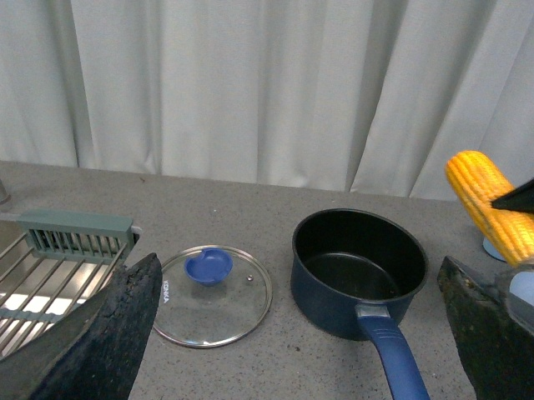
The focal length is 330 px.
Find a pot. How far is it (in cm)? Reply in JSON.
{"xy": [360, 268], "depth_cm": 50.3}
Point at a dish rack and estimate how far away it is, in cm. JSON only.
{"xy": [65, 253], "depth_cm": 59.1}
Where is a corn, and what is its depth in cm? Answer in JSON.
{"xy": [476, 178], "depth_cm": 32.6}
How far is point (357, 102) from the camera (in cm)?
59.8
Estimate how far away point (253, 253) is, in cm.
53.1
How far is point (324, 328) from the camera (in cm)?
40.9
